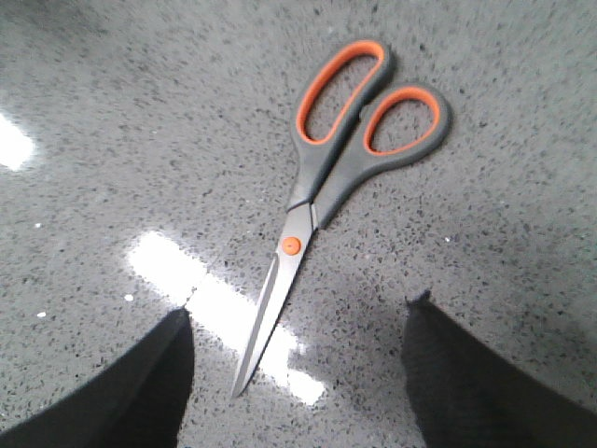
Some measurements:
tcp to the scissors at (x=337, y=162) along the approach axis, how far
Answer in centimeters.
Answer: 13.6
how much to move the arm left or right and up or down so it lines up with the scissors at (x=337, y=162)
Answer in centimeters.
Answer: 2.0 right, then 1.2 up
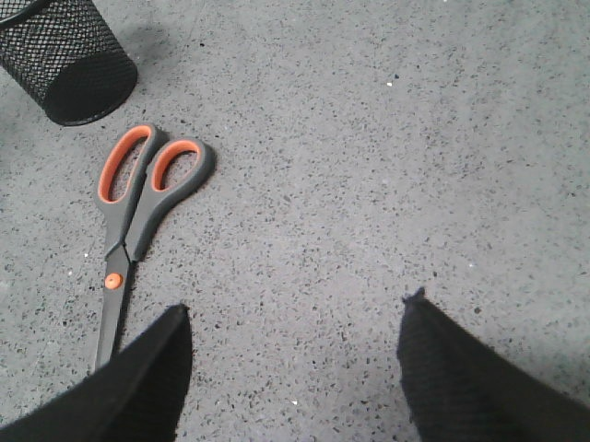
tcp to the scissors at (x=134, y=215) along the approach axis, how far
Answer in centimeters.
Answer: 17.9
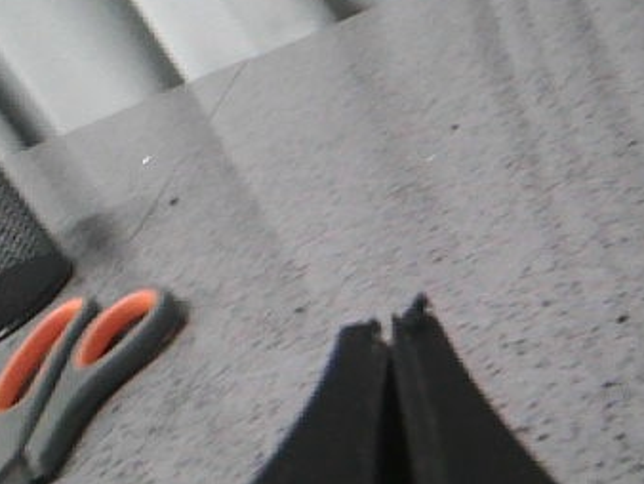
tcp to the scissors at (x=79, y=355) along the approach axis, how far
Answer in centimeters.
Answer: 21.4
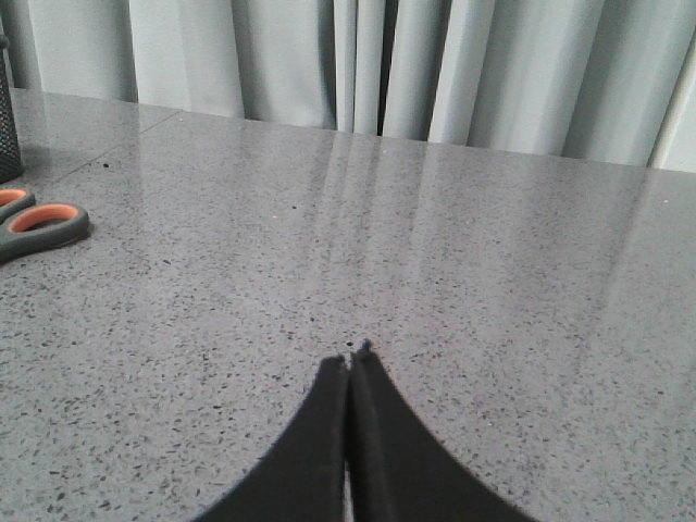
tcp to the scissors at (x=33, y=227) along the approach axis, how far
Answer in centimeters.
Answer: 22.1
